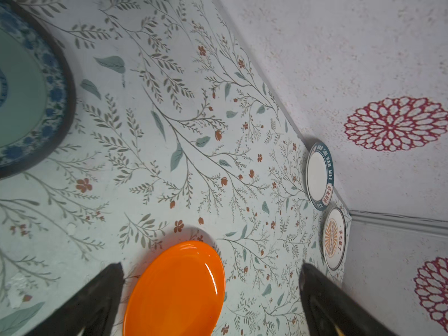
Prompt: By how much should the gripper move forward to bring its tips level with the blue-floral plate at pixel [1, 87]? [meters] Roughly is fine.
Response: 0.12 meters

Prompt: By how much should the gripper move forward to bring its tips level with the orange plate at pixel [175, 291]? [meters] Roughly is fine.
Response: 0.10 meters

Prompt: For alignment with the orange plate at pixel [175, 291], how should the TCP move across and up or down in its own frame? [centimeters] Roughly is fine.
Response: left: 5 centimeters, then down: 17 centimeters

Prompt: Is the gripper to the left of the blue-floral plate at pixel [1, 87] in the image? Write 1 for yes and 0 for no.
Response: 0

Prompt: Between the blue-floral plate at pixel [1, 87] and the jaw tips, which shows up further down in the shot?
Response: the jaw tips

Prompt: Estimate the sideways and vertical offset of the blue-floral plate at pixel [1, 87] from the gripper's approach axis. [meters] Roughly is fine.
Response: left: 0.18 meters, then up: 0.07 meters

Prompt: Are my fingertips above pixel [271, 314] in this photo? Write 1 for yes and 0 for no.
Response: 1

